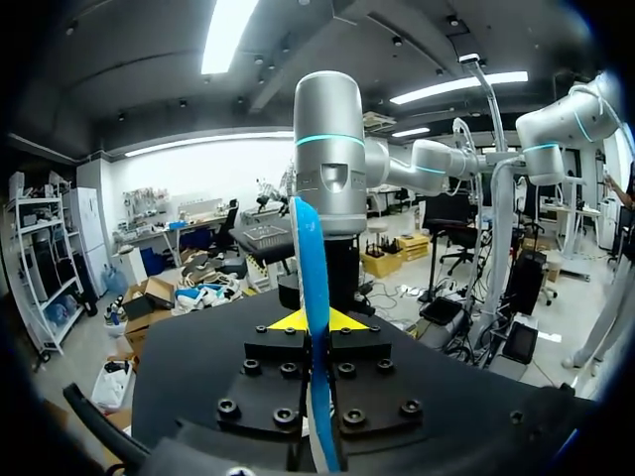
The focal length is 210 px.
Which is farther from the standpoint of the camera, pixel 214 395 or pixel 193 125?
pixel 193 125

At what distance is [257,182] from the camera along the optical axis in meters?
4.649

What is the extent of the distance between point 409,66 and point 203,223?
4.926 m

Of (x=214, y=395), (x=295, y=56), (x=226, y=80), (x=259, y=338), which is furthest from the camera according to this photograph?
(x=226, y=80)

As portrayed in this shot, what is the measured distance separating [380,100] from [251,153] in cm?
334.8

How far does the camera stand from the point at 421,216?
13.525ft

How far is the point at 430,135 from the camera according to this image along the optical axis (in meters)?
5.325

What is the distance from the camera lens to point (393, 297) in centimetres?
192.1

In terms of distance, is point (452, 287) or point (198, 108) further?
point (198, 108)

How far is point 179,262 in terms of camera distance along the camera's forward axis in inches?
134.33

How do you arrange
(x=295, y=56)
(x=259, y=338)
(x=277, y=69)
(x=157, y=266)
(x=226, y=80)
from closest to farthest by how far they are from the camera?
(x=259, y=338) → (x=295, y=56) → (x=277, y=69) → (x=226, y=80) → (x=157, y=266)

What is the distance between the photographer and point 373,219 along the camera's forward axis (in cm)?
580.0

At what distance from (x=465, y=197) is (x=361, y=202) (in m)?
1.457

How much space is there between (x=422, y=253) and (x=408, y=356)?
2774mm

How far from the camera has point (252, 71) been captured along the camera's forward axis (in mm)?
2688

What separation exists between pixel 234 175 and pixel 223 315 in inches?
173.05

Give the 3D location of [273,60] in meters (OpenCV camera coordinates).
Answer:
(-0.719, -2.671, 2.396)

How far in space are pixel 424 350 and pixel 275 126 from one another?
5010 millimetres

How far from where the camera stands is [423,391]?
0.886 ft

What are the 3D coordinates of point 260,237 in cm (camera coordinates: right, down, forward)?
(-40.9, 3.5, 141.3)

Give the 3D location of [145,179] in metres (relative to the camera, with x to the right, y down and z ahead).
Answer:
(-3.775, -1.138, 3.276)

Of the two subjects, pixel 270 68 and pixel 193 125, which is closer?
pixel 270 68

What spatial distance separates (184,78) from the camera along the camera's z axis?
219.7 cm
